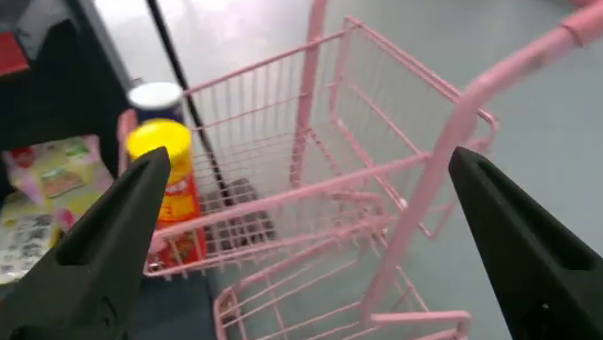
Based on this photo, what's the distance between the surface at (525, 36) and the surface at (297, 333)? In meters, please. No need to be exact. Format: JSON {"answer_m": 2.2}
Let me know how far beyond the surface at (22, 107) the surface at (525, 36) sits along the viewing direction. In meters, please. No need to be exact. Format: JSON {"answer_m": 1.5}
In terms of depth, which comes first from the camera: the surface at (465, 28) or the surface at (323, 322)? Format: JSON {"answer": "surface at (323, 322)"}
